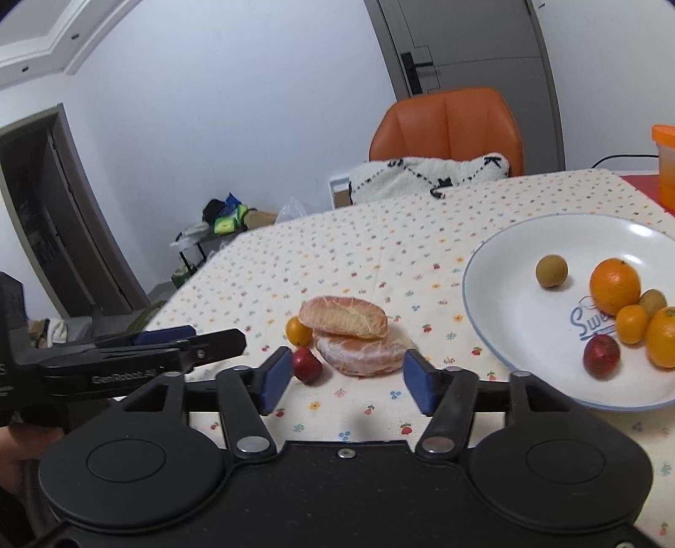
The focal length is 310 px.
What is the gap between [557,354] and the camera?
0.165 meters

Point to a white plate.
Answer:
[506,337]

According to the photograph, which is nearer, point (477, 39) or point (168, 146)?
point (477, 39)

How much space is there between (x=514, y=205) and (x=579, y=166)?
1.361 metres

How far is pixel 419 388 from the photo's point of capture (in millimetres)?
105

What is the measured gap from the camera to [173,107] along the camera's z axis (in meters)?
1.640

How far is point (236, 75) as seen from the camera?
149.4 centimetres

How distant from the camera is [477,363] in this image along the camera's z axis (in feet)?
0.627

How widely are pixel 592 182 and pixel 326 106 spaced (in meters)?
1.509

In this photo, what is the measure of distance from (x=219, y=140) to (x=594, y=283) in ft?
6.719

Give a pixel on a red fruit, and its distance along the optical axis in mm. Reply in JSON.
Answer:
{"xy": [307, 365], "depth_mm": 216}

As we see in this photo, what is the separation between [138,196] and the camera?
206.4 cm

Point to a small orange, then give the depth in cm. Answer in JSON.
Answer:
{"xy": [297, 331], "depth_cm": 25.4}

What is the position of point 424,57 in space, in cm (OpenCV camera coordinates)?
(39.6, -113.1, 128.7)

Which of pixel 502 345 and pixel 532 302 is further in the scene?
pixel 532 302

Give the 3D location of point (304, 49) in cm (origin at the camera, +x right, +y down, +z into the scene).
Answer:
(-23.0, -124.8, 137.1)

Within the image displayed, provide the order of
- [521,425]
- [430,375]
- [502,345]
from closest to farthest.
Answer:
[521,425], [430,375], [502,345]

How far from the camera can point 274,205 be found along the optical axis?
1.929m

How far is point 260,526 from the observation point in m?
0.036

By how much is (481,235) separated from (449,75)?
1.453 metres
